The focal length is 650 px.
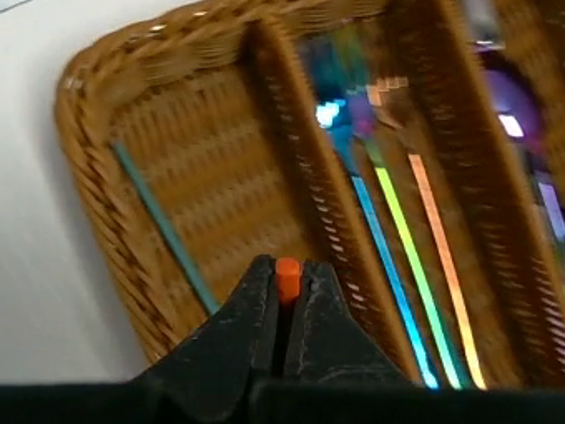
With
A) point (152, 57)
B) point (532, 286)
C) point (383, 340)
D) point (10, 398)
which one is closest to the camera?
point (10, 398)

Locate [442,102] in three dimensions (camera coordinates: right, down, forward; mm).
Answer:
(86, -59, 345)

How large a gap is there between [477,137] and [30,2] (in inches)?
9.39

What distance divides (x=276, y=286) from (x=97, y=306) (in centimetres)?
22.9

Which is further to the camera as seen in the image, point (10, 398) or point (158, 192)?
point (158, 192)

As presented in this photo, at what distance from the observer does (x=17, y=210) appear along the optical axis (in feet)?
1.074

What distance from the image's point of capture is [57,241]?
330 millimetres

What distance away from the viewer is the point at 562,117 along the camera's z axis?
1.245ft

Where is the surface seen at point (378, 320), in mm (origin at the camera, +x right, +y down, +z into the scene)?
(46, 51, 309)

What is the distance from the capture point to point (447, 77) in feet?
1.091

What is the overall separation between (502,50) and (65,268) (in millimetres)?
268

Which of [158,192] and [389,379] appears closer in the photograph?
[389,379]

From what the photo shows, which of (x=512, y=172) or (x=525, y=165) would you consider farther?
(x=525, y=165)

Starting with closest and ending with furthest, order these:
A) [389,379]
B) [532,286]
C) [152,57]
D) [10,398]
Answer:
[10,398] → [389,379] → [152,57] → [532,286]

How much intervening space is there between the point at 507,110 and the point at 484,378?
0.150 metres

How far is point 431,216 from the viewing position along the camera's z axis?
14.19 inches

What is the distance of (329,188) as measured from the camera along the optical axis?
30.5 centimetres

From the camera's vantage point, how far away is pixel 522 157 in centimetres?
35.6

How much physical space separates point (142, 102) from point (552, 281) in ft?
0.734

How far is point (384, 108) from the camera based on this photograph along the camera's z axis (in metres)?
0.356

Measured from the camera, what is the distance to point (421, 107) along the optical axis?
361 mm

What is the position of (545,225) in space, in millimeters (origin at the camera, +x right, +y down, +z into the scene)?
(150, 8, 363)

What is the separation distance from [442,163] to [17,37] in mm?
234
